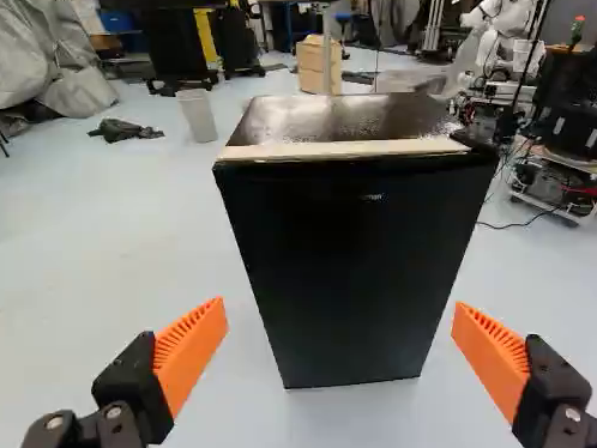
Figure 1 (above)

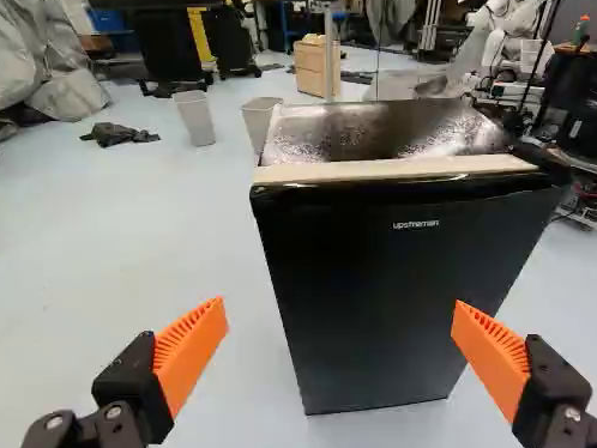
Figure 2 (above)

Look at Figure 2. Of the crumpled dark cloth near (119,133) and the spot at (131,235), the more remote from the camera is the crumpled dark cloth near (119,133).
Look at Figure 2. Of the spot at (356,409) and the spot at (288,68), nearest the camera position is the spot at (356,409).
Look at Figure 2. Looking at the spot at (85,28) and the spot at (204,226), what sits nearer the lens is the spot at (204,226).
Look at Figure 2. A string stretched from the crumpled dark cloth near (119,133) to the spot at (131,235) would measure 156cm.
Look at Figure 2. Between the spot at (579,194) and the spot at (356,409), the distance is 155cm.
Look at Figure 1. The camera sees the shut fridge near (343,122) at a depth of 61cm.
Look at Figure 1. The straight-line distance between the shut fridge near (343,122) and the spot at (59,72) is 433cm.
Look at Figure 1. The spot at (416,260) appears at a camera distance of 57cm.
